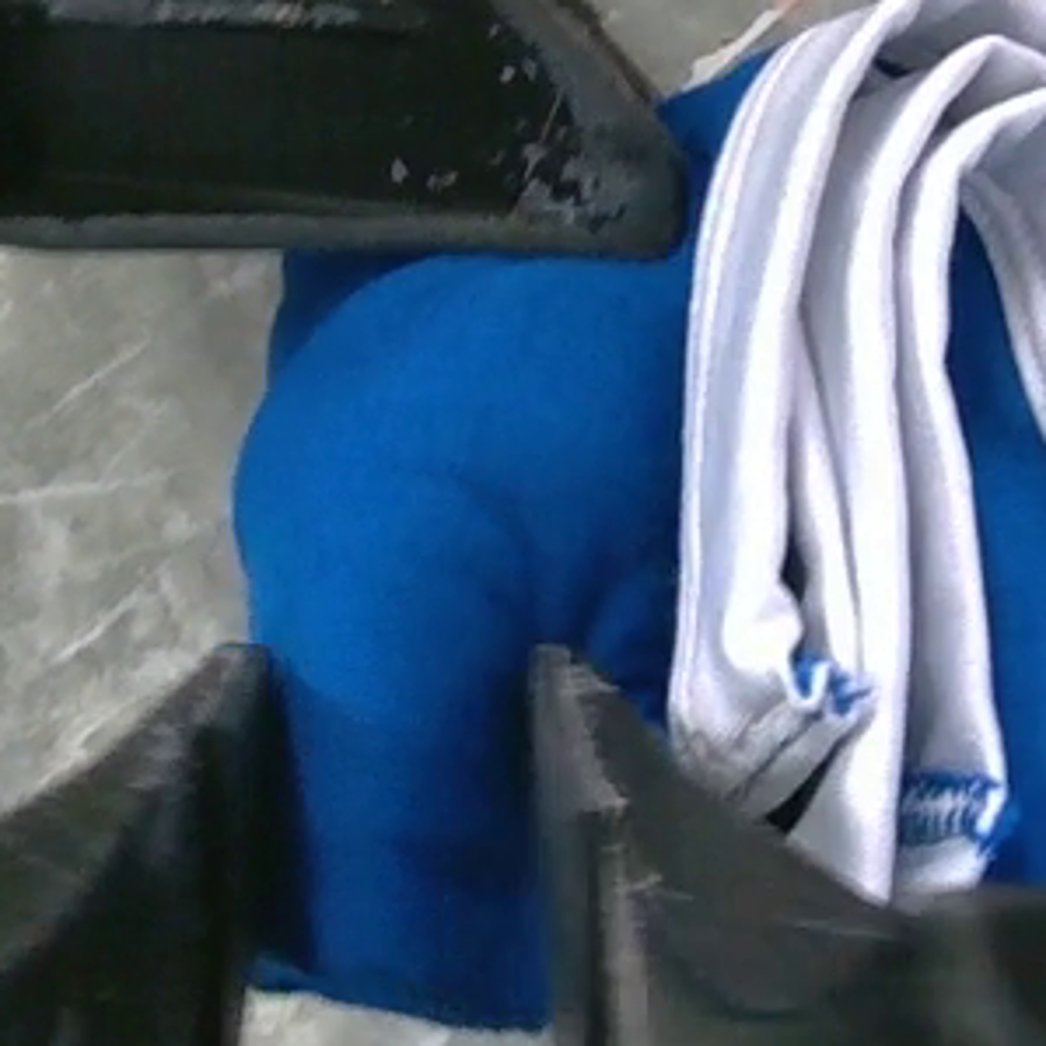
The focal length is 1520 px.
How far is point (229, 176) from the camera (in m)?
0.156
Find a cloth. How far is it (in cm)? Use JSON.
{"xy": [460, 460], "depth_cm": 14.1}
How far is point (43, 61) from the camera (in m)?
0.151
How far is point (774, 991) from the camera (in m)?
0.064
